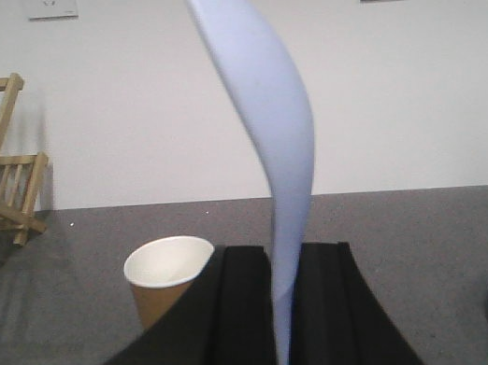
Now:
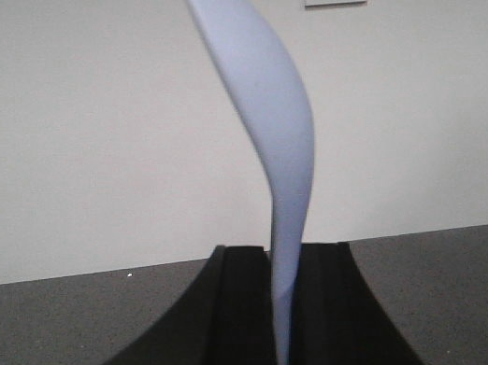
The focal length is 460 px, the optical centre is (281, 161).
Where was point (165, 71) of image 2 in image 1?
hidden
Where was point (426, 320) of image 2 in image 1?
[445, 240]
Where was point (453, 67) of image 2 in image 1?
[481, 50]
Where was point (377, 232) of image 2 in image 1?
[413, 185]
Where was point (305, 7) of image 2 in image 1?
[360, 0]
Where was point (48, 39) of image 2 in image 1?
[170, 25]
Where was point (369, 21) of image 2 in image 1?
[411, 11]
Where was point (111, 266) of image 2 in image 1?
[204, 199]
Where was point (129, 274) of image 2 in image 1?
[218, 205]
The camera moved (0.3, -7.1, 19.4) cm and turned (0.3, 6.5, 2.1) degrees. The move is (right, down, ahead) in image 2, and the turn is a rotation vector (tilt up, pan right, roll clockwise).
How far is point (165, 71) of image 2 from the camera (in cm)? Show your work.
Same point in image 1: hidden, so can't triangulate
Depth by eye: about 61.9 cm
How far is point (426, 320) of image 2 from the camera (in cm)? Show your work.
Same point in image 1: (445, 240)
Lens distortion: small
Corrected for the turn = (445, 240) rotated by (-0.3, -6.5, -2.1) degrees = (391, 235)
Disparity in y = 235 - 320 = -85 px
Pixels from centre = 235 - 161 = 74 px
Depth = (focal length * move down - pixels from centre * move ahead) / disparity = (460 * (-7.1) - 74 * 19.4) / (-85) = (-3266 - 1435.6) / (-85) = -4701.6 / (-85) = 55.3 cm
